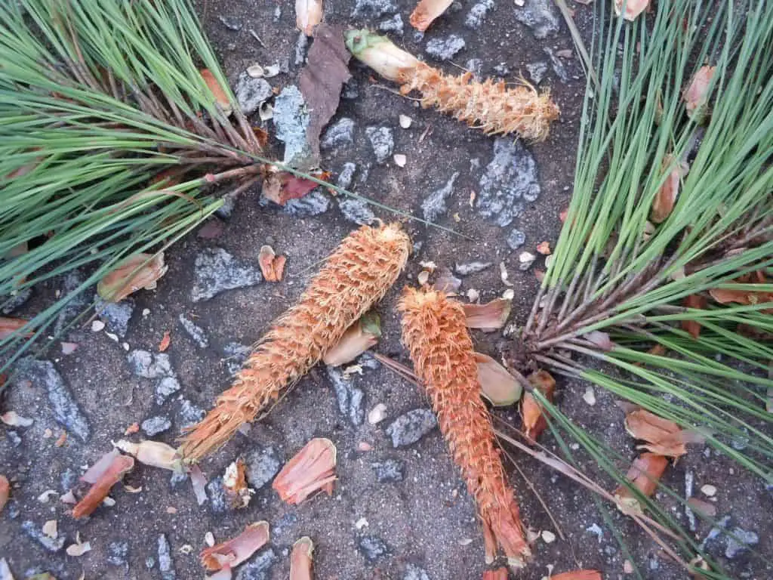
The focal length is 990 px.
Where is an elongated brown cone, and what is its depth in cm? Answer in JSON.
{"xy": [463, 414], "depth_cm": 33.3}
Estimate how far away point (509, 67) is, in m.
0.375
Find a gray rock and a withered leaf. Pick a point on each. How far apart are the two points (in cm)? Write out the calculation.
Gray rock: pixel (507, 183), depth ≈ 37.0 cm
Withered leaf: pixel (323, 79), depth ≈ 36.7 cm
Gap in the image plane ≈ 7.9 cm
Depth gap = 37.0 - 36.7 = 0.3 cm
Distance = √(gap in the image plane² + depth gap²) = √(7.9² + 0.3²) = 7.9 cm
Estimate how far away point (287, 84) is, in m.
0.373
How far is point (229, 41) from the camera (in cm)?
37.3
